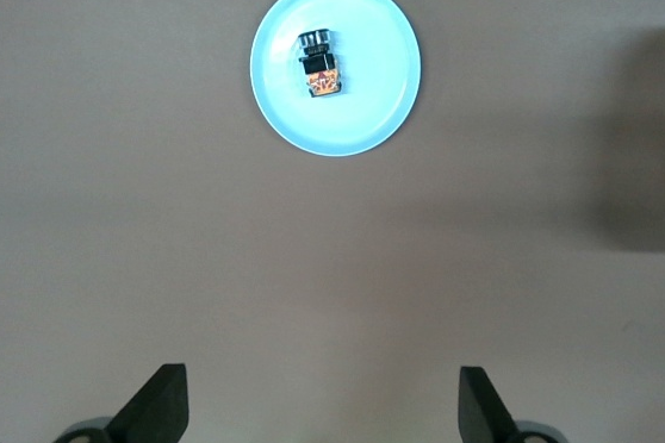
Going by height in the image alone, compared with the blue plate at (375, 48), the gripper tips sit lower.
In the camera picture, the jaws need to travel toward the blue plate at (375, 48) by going up.
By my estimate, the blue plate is 505 millimetres from the camera.
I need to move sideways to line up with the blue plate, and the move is 36 millimetres to the right.
